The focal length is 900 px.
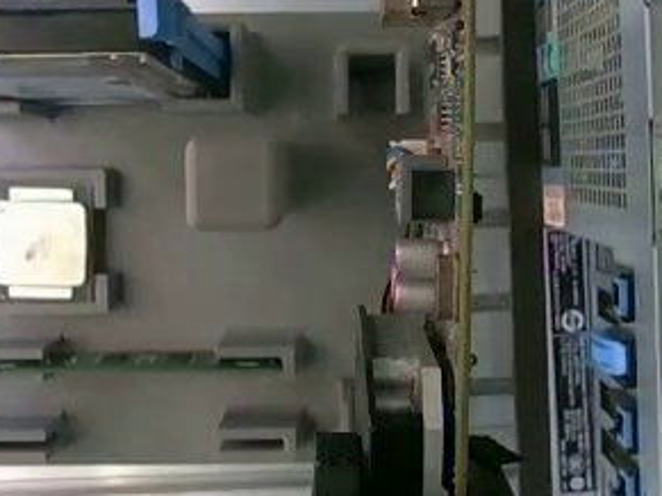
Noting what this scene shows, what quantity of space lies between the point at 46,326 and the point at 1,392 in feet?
0.125

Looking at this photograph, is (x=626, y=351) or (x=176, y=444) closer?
(x=626, y=351)

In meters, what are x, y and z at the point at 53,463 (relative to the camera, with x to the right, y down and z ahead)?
(-0.129, 0.100, 0.429)

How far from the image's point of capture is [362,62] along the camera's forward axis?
1.236ft

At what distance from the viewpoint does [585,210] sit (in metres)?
0.326

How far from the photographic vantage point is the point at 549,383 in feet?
1.341

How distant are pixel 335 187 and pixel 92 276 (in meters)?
0.117

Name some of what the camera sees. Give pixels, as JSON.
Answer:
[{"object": "gpu", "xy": [453, 158]}]

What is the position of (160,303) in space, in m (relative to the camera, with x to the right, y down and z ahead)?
(-0.079, 0.025, 0.422)

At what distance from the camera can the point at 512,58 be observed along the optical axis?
0.396m

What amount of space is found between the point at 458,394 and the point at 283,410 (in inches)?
11.64

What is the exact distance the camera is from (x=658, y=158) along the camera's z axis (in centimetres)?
24.7

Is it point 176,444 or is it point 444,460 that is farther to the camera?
point 176,444

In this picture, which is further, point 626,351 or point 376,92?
point 376,92

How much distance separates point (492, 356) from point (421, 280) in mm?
283

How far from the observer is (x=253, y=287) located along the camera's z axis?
0.421 metres

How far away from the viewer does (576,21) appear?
0.326 meters

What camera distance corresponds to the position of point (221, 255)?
420mm
